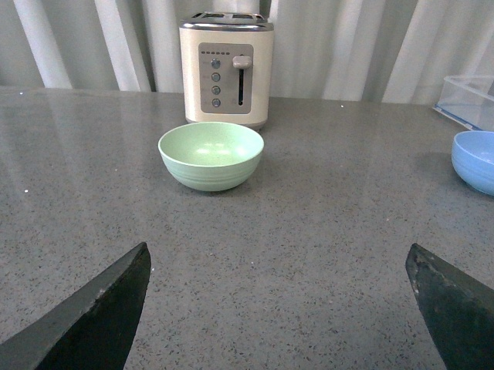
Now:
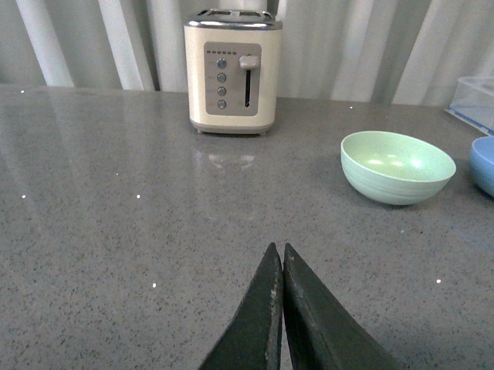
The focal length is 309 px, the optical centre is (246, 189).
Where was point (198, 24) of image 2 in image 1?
[193, 26]
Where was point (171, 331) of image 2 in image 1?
[169, 308]
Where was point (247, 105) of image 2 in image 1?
[240, 104]
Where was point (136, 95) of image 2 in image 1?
[133, 95]
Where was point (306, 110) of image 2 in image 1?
[299, 109]
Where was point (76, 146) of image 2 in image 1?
[76, 144]
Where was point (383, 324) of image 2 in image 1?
[367, 301]
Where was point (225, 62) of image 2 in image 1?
[218, 62]
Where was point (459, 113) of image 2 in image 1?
[446, 111]
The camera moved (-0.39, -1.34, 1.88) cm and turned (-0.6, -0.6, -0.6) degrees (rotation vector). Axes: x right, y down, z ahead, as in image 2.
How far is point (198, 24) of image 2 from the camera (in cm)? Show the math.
In image 1: (193, 26)
Lens distortion: small
Corrected for the turn = (193, 26) rotated by (0.6, 0.6, 0.6) degrees = (198, 22)
Disparity in y = 22 - 24 = -2 px, too small to triangulate
Depth by eye ≈ 44.5 cm
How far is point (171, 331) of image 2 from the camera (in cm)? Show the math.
In image 1: (169, 308)
Lens distortion: small
Corrected for the turn = (169, 308) rotated by (0.6, 0.6, 0.6) degrees = (172, 303)
Disparity in y = 303 - 331 = -28 px
Pixels from centre = 303 - 189 = 114 px
Depth = (focal length * move down - pixels from centre * move ahead) / disparity = (309 * (-1.34) - 114 * 1.88) / (-28) = (-414.06 - 214.32) / (-28) = -628.38 / (-28) = 22.4 cm
